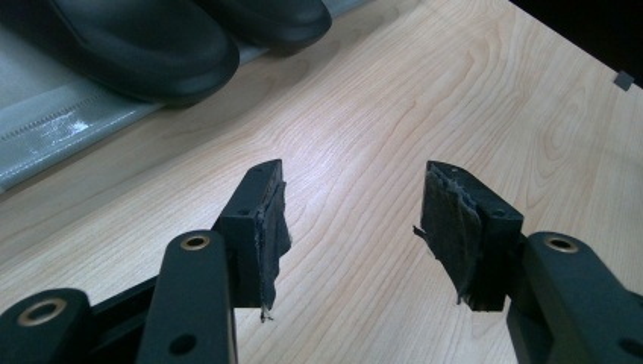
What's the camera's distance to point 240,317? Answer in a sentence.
The range from the camera to point 240,317 is 16.8 centimetres.
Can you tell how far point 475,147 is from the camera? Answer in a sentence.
Point 475,147 sits 28.9 centimetres from the camera.
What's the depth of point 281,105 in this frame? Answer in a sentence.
Point 281,105 has a depth from the camera of 25.2 centimetres.
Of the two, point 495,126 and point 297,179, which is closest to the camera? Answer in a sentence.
The nearer to the camera, of point 495,126 and point 297,179, is point 297,179.
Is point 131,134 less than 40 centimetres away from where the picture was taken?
yes
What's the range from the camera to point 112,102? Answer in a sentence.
From where the picture was taken, point 112,102 is about 20.5 centimetres away.
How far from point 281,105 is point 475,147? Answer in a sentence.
The straight-line distance between point 475,147 and point 281,105 is 17.2 centimetres.
